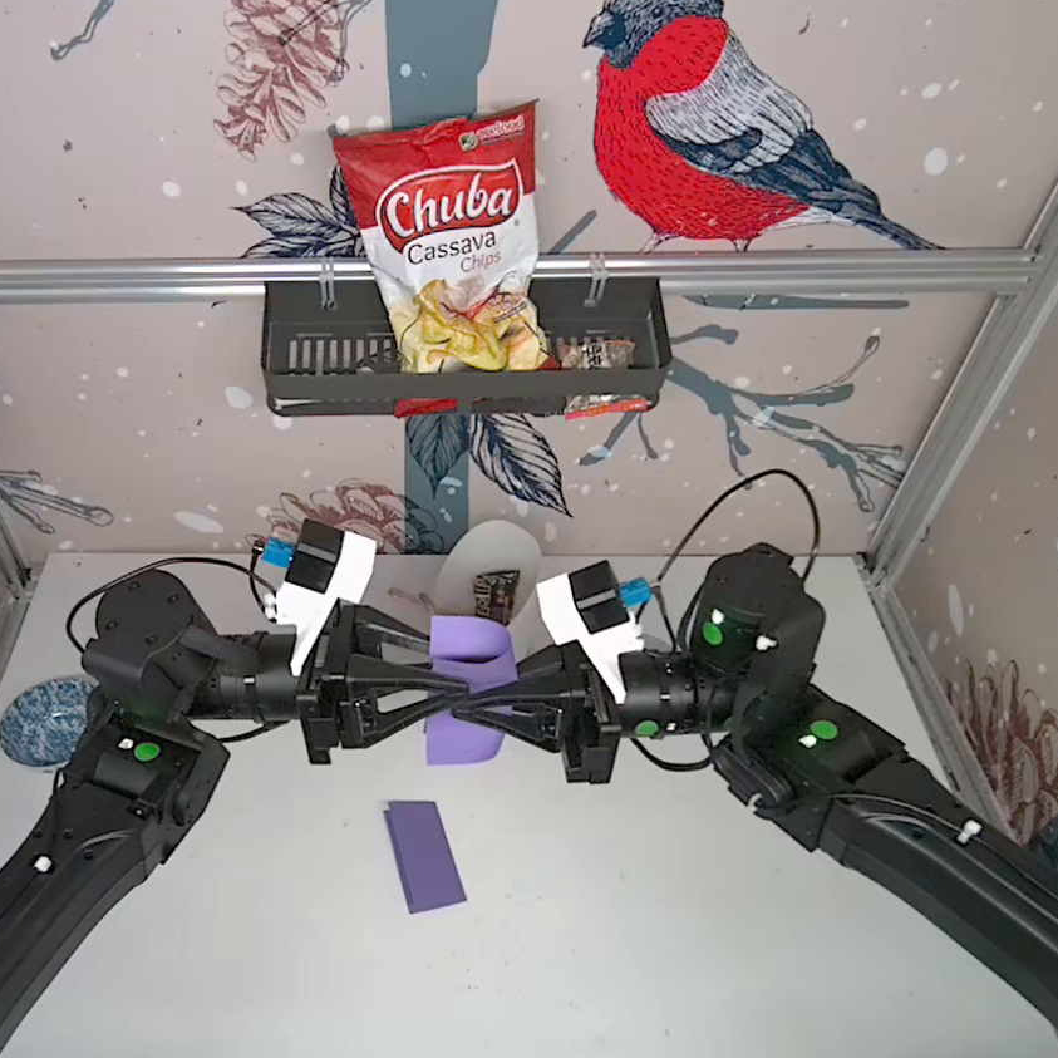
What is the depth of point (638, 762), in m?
0.664
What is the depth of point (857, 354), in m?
1.080
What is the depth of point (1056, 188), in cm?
89.8
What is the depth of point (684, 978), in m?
0.880
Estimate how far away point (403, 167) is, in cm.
79.6
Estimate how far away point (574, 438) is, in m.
1.166
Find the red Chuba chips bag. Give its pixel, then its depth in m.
(446, 206), 0.810 m
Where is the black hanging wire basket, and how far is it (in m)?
(609, 348), 0.925 m
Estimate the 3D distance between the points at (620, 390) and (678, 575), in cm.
41.5
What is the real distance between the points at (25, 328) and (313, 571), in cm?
69.5
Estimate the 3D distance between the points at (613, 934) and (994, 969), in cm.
46.3
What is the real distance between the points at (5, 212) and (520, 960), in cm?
90.2
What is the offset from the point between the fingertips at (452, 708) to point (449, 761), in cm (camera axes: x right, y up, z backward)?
0.0, -3.9, -2.5
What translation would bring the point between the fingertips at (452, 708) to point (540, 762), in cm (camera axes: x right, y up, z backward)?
6.0, -3.7, -0.4
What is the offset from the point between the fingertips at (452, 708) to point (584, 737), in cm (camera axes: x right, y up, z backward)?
8.8, -1.9, 0.8
